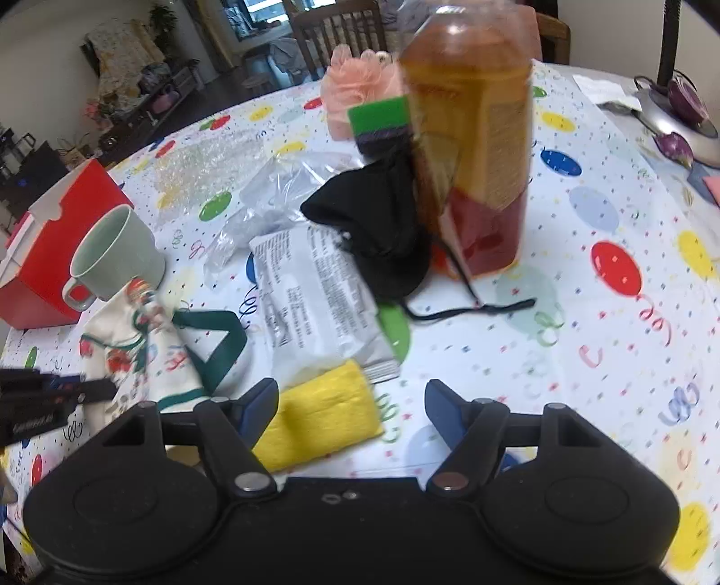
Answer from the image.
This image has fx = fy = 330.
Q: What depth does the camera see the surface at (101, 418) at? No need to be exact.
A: 8 in
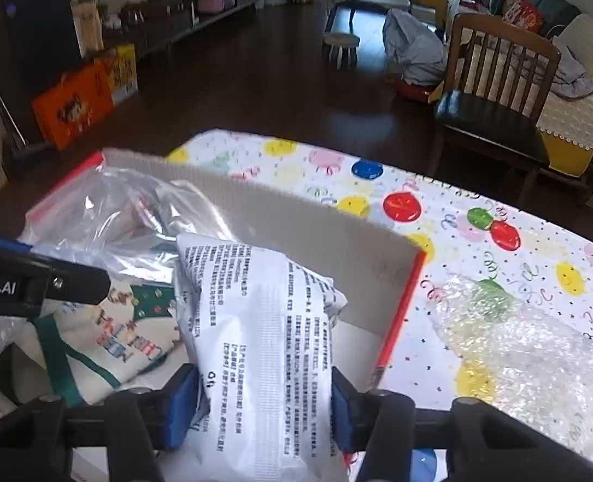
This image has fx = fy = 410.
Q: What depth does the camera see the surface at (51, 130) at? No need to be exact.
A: 69 in
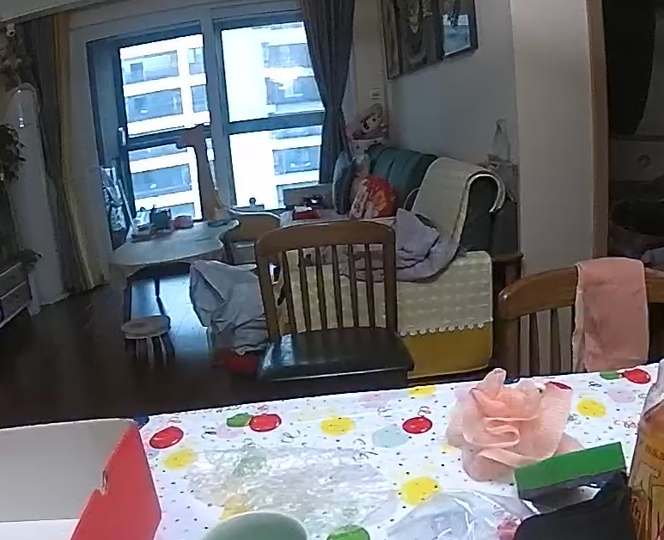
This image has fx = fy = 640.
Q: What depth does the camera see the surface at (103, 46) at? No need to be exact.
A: 194 in
